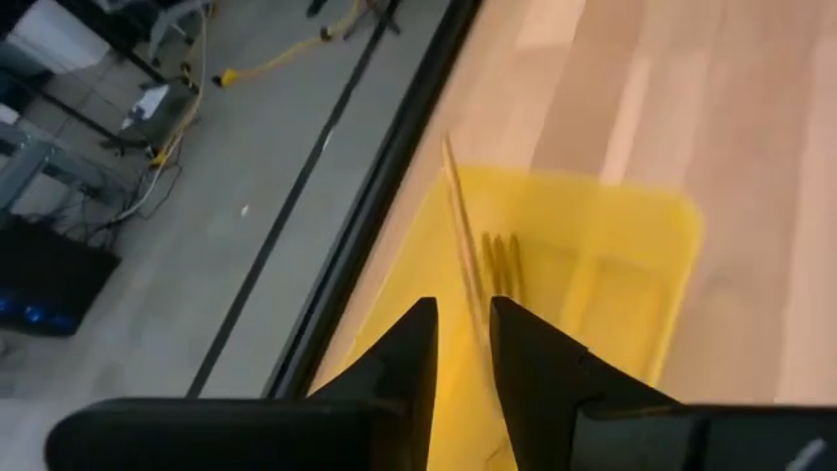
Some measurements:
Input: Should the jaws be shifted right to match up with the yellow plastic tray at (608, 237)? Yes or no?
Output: yes
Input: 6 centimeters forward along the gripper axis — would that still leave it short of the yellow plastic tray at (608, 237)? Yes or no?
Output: yes
